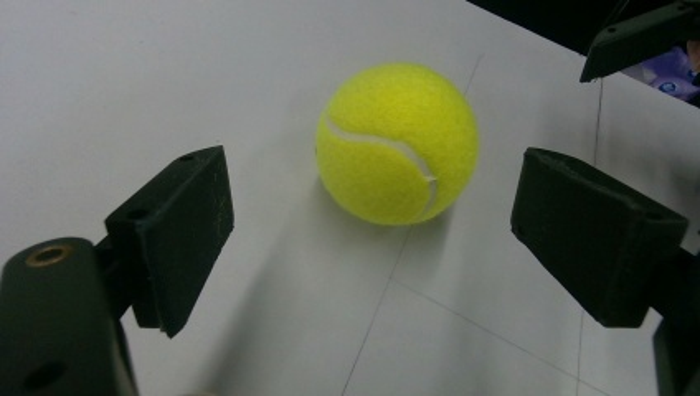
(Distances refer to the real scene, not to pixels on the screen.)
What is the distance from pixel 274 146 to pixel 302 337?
92 mm

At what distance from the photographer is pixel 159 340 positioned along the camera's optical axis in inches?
4.98

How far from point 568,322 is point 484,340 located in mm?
48

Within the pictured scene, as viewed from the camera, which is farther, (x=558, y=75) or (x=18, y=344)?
(x=558, y=75)

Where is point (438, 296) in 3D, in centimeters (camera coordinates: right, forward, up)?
(4.0, 16.0, -4.4)

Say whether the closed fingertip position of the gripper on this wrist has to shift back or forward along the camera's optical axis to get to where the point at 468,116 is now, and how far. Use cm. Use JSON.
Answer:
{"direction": "forward", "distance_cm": 2.6}

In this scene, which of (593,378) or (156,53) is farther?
(156,53)

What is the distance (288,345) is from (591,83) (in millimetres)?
292

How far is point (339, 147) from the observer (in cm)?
13.0

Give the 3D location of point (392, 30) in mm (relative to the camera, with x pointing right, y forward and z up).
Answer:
(30, 251, 118)

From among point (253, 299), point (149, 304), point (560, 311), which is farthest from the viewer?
point (560, 311)

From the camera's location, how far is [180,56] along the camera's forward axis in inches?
7.61

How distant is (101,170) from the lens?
152 millimetres

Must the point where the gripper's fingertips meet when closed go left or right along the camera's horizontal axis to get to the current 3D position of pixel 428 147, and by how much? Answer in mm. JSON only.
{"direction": "right", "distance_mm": 22}

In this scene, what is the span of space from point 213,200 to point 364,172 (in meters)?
0.054

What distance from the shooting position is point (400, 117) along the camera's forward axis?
121mm

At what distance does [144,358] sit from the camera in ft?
0.403

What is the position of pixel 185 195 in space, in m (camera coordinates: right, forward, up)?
(-0.036, 0.079, 0.001)

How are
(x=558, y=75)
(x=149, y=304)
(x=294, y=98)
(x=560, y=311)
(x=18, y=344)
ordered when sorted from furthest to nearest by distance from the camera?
(x=558, y=75)
(x=294, y=98)
(x=560, y=311)
(x=149, y=304)
(x=18, y=344)

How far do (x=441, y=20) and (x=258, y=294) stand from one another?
0.241 meters

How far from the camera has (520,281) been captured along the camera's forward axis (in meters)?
0.174

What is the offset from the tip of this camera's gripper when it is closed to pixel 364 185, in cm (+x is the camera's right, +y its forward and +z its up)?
(0.0, 2.2, 0.0)

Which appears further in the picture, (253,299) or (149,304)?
(253,299)

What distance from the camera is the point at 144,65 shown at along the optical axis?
0.185m

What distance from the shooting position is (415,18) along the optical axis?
264mm

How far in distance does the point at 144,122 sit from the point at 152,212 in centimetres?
12.1

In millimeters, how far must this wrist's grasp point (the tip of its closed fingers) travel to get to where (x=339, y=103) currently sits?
41
